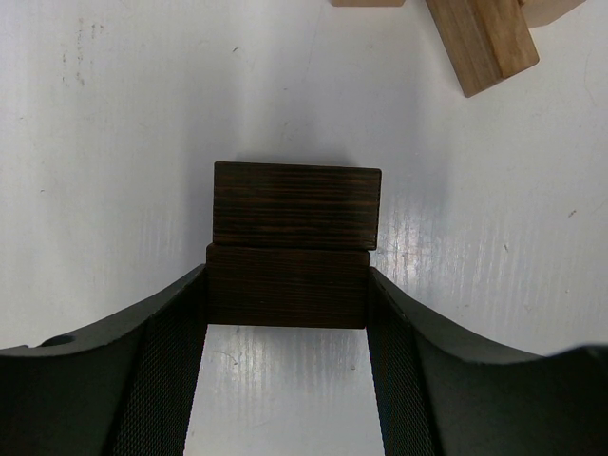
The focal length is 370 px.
- Estimate the distance from the fingertips to the wood block tower at (x=296, y=205).
- about 1.3 inches
